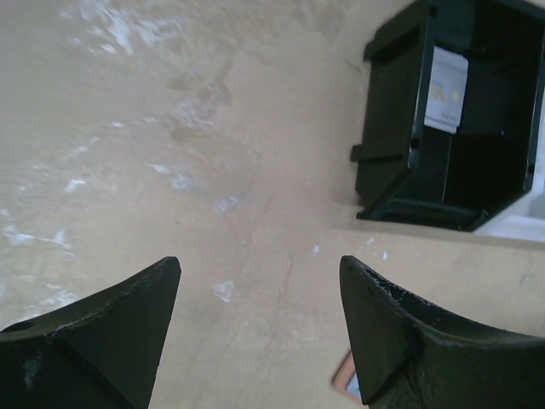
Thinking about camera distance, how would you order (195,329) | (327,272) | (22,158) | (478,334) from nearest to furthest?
(478,334), (22,158), (195,329), (327,272)

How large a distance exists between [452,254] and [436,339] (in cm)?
31.3

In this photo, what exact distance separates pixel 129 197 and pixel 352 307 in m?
0.185

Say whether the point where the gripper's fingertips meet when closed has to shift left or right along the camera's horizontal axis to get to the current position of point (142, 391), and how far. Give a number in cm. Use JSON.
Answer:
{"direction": "left", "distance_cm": 3.5}

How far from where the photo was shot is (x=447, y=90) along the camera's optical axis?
30.9 centimetres

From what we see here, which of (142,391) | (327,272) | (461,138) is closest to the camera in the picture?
(142,391)

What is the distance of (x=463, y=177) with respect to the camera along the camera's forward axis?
0.307 metres

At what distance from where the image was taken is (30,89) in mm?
218

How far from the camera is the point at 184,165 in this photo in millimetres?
251

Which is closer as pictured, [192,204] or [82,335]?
[82,335]

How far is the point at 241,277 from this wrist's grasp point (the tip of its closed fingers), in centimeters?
12.6

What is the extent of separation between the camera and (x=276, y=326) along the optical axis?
28.1cm

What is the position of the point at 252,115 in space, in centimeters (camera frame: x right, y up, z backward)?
(-1.9, 7.3, -26.5)

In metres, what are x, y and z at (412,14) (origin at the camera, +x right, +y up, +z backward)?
(0.097, 0.137, -0.233)

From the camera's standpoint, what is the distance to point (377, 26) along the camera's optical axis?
0.970 feet

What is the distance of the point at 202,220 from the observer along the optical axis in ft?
0.843

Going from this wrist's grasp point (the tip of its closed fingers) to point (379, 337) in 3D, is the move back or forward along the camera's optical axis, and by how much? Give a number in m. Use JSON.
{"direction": "back", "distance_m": 0.055}

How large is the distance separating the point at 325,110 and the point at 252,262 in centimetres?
14.3

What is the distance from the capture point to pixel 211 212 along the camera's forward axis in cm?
25.9

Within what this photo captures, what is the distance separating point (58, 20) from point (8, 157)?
0.318 ft

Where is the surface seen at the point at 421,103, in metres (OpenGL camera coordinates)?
(0.097, 0.069, -0.219)

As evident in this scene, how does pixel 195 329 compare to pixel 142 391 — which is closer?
pixel 142 391

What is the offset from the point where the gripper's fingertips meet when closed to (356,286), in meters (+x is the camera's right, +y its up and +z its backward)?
(0.037, -0.004, 0.029)

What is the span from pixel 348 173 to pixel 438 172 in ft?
0.315

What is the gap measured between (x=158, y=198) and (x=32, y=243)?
3.44 inches

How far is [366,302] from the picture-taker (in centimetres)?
10.5
